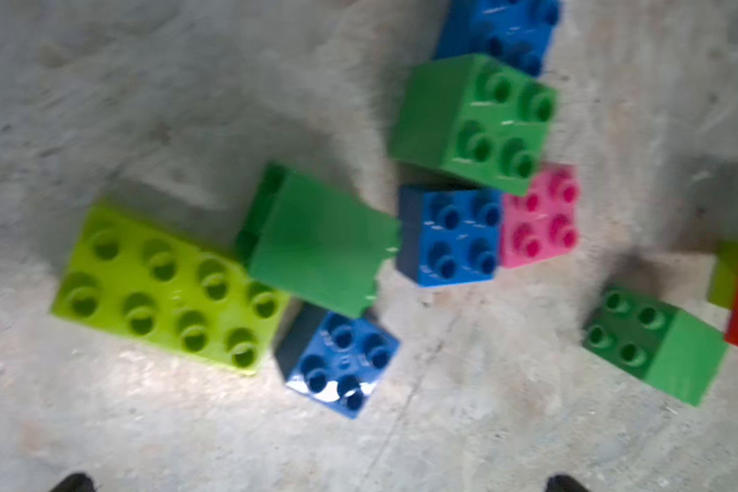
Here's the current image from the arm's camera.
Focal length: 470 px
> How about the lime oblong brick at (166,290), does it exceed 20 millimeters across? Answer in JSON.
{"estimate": true}
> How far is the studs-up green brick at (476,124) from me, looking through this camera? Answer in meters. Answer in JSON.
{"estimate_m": 0.136}
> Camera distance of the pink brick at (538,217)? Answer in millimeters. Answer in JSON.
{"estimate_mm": 173}
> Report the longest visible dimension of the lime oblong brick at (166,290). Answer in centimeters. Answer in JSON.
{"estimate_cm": 6.3}
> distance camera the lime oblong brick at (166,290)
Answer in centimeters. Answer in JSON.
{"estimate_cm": 13.8}
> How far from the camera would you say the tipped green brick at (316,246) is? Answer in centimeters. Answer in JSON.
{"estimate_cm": 13.6}
